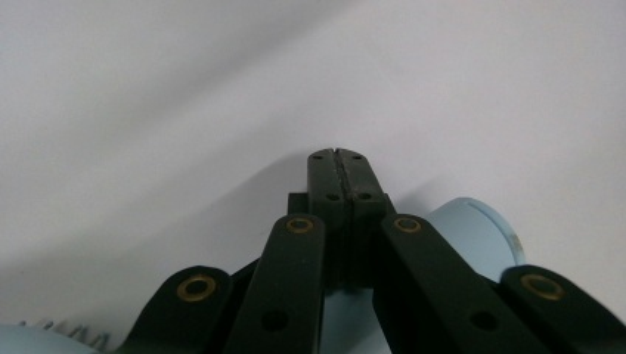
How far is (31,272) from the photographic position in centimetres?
9.6

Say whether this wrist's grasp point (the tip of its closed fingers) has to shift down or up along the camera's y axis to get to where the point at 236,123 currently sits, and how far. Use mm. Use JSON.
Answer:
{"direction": "up", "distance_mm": 21}

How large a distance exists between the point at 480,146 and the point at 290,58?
81 millimetres

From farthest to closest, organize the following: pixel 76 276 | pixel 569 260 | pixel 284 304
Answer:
1. pixel 569 260
2. pixel 76 276
3. pixel 284 304

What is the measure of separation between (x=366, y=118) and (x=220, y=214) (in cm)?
6.3

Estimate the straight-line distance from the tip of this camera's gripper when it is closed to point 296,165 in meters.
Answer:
0.017

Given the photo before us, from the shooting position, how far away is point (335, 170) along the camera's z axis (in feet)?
0.300

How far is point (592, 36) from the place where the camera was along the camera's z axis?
0.141 m

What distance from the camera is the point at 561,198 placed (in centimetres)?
12.7

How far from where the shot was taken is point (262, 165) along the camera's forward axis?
0.366 feet

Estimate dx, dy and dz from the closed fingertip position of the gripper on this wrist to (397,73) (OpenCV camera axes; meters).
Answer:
(0.023, -0.043, 0.013)

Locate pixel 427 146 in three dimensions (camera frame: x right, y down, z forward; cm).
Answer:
(4.3, -1.2, 12.2)

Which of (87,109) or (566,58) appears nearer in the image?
(87,109)

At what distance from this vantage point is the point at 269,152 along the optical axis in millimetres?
113

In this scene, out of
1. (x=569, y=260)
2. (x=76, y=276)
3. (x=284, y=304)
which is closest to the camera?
(x=284, y=304)

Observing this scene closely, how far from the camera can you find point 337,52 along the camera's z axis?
123 mm

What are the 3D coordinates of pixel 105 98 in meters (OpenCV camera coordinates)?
(-0.070, -0.027, 0.108)

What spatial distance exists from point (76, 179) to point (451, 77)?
0.140 meters

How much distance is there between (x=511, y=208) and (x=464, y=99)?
46 millimetres

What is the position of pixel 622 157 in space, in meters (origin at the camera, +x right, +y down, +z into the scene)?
(0.130, -0.008, 0.134)

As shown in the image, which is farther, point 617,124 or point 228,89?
point 617,124

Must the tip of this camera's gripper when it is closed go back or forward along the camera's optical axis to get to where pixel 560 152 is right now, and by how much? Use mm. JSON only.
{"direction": "forward", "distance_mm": 18}

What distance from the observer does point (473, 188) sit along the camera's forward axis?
0.122 metres

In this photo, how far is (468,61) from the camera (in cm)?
13.0

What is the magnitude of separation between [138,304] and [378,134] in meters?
0.099

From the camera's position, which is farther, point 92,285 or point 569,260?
point 569,260
